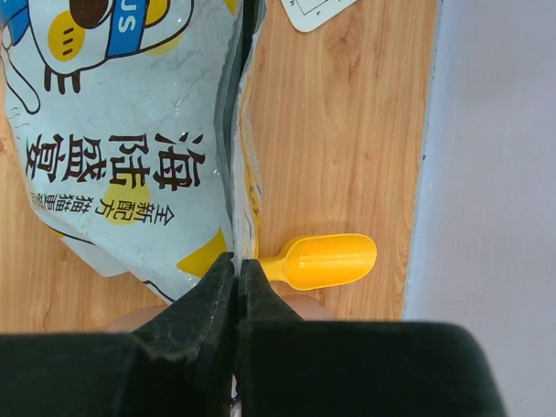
How far are the fingers' ends from the bag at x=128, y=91 (millimetres)? No need to be exact. Answer in JSON.
Answer: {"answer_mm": 88}
Tell me which way, left or right, the TCP should go for the yellow scoop. Answer in JSON.
Answer: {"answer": "right"}
gripper pushed 90 mm where it points... still short of the yellow scoop? Answer in JSON.
Answer: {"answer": true}
